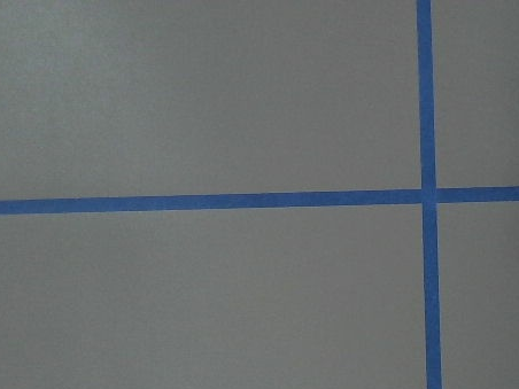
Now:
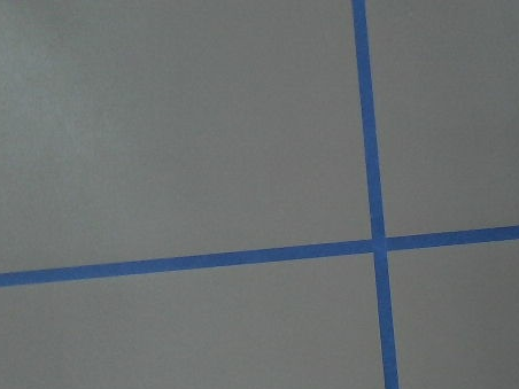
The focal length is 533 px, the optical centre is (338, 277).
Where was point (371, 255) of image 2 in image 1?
[419, 206]
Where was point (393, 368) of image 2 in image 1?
[434, 328]
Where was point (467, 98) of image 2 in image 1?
out of view
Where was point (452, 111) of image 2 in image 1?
[517, 56]
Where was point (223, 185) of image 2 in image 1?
[263, 119]
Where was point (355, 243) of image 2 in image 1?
[403, 192]
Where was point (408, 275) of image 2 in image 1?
[457, 231]
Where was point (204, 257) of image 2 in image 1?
[239, 197]
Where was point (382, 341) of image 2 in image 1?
[425, 298]
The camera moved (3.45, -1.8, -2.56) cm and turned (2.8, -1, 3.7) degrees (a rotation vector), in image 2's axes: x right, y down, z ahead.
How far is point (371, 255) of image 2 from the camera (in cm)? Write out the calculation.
Same point in image 1: (419, 206)
Lens distortion: small
Without the rotation = (419, 206) rotated by (-2.8, 1, -3.7) degrees = (424, 227)
Parallax in x = 424 - 371 = 53 px
Pixels from centre = 424 - 338 = 86 px
Depth = (focal length * move right - pixels from centre * move ahead) / parallax = (533 * 3.45 - 86 * (-2.56)) / 53 = (1838.85 - (-220.16)) / 53 = 2059.01 / 53 = 38.8 cm
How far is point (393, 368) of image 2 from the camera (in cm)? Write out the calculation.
Same point in image 1: (434, 328)
Lens distortion: small
Without the rotation = (434, 328) rotated by (-2.8, 1, -3.7) degrees = (448, 348)
Parallax in x = 448 - 393 = 55 px
Pixels from centre = 448 - 338 = 110 px
Depth = (focal length * move right - pixels from centre * move ahead) / parallax = (533 * 3.45 - 110 * (-2.56)) / 55 = (1838.85 - (-281.6)) / 55 = 2120.45 / 55 = 38.6 cm
